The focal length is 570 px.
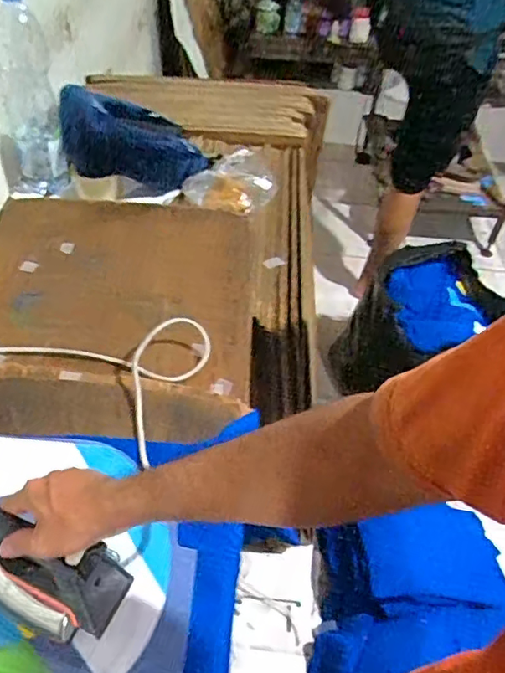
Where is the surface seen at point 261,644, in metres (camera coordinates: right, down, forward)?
(0.016, 0.737, 1.286)

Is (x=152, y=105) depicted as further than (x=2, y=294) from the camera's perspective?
Yes

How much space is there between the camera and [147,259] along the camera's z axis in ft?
3.12

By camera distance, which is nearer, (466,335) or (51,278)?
(51,278)

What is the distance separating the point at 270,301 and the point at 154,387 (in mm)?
261

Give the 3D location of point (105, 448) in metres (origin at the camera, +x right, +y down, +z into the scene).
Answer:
(-0.188, 0.141, 0.683)

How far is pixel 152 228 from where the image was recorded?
0.99m

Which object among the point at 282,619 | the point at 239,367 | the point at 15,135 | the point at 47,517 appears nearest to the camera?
the point at 47,517

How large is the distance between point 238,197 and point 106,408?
1.860 feet

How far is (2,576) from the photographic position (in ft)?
1.77

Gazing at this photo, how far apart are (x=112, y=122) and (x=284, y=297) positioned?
46.1 centimetres

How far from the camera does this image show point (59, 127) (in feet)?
3.50

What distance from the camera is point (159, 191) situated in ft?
3.72

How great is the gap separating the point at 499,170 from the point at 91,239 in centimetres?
216.7

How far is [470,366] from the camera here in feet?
1.04

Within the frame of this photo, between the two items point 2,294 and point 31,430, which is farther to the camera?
point 2,294

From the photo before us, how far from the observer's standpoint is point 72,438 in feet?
2.29

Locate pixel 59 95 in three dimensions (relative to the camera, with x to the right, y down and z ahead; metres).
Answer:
(-0.360, -0.438, 1.059)

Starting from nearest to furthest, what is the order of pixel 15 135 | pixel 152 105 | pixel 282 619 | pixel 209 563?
pixel 209 563, pixel 15 135, pixel 282 619, pixel 152 105

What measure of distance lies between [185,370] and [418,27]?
143.4cm

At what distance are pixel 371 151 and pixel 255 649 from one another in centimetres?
228.2

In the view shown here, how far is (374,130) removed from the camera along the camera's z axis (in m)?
2.75

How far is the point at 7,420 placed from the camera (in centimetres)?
71.8
